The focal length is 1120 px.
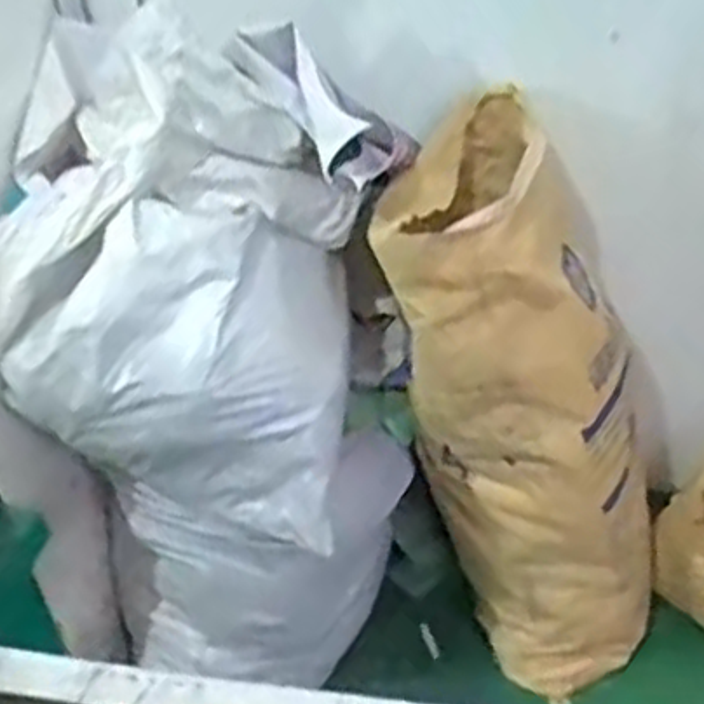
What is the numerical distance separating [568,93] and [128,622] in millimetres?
1015

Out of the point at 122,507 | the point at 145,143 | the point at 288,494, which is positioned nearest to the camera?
the point at 145,143

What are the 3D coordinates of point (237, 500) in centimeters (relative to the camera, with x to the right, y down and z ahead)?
(-14.8, 19.3, 145.3)

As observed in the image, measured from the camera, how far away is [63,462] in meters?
1.620

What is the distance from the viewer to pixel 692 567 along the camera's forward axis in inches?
63.81

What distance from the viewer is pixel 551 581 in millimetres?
1599

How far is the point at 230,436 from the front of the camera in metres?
1.401

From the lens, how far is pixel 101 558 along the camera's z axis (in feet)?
5.516

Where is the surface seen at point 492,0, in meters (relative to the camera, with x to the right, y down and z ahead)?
(0.183, -0.457, 1.475)

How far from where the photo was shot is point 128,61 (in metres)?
1.273

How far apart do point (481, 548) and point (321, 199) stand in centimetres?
55.1

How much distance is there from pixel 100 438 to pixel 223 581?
275mm

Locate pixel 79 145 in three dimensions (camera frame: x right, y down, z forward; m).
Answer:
(-0.333, -0.252, 1.408)

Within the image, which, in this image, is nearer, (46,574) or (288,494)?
(288,494)

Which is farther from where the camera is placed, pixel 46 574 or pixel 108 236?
pixel 46 574

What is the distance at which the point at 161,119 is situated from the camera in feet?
4.205

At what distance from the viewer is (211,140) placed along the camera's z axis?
1345 millimetres

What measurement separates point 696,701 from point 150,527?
90.3 centimetres

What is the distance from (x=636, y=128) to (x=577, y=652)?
30.43 inches

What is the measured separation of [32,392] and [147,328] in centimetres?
17.7

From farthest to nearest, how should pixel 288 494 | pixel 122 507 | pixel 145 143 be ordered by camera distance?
pixel 122 507, pixel 288 494, pixel 145 143

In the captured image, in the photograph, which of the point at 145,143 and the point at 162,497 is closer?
the point at 145,143

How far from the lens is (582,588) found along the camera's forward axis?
1599 mm
